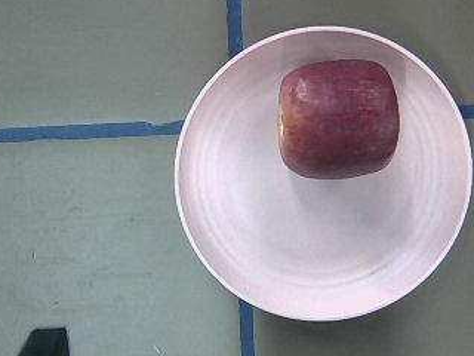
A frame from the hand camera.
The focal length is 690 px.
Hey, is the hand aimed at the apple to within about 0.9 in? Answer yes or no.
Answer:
No
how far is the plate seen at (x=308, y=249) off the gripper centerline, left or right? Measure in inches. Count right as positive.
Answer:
1.5
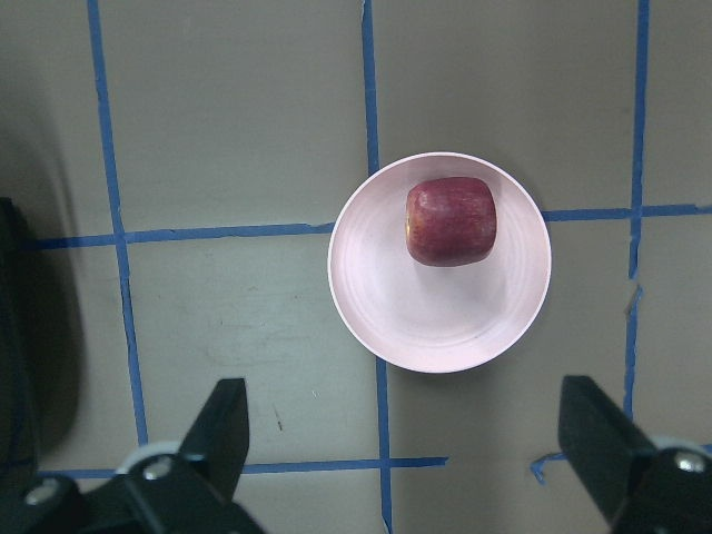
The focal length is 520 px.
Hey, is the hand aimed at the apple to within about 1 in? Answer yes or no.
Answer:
No
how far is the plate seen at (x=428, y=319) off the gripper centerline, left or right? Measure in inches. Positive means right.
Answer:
1.6
